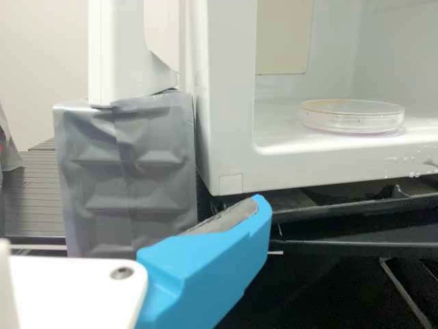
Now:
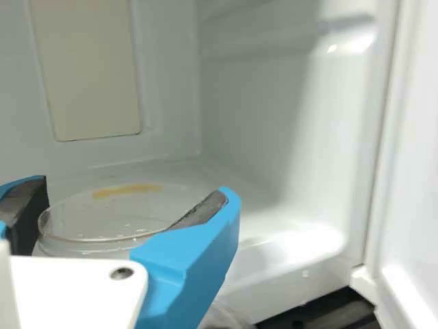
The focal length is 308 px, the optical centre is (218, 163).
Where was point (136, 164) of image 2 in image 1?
[298, 97]
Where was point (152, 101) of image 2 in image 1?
[319, 46]
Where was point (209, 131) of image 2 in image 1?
[361, 73]
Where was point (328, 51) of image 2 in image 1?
out of view
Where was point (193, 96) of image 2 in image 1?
[350, 44]
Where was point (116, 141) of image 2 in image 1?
[287, 78]
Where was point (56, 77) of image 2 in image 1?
[256, 24]
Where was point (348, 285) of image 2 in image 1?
out of view
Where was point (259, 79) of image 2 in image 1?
[432, 20]
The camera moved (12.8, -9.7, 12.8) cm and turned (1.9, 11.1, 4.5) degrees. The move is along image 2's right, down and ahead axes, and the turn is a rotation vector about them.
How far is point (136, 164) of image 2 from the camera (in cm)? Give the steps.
Same point in image 1: (298, 97)
Lens distortion: small
Without the rotation = (298, 97) rotated by (-1.9, -11.1, -4.5) degrees = (232, 106)
Shift in x = 232 - 136 = 96 px
Pixels from centre = 232 - 218 = 14 px
Depth = (focal length * move right - pixels from centre * move ahead) / shift = (308 * 12.8 - 14 * 12.8) / 96 = (3942.4 - 179.2) / 96 = 3763.2 / 96 = 39.2 cm
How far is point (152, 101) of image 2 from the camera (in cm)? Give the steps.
Same point in image 1: (319, 46)
Lens distortion: small
Without the rotation = (319, 46) rotated by (-1.9, -11.1, -4.5) degrees = (247, 57)
Shift in x = 247 - 152 = 95 px
Pixels from centre = 247 - 218 = 29 px
Depth = (focal length * move right - pixels from centre * move ahead) / shift = (308 * 12.8 - 29 * 12.8) / 95 = (3942.4 - 371.2) / 95 = 3571.2 / 95 = 37.6 cm
